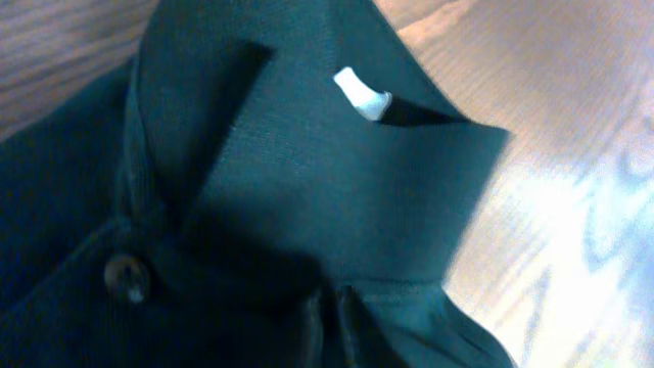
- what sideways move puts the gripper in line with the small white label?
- Close to 25 mm to the right.
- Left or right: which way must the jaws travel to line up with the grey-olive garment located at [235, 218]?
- It's left for the grey-olive garment.
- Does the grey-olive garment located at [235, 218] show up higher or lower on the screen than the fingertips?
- The grey-olive garment located at [235, 218] is higher in the frame.
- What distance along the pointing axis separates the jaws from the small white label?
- Roughly 131 mm ahead of the tips.
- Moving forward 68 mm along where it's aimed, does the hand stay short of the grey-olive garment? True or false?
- False.
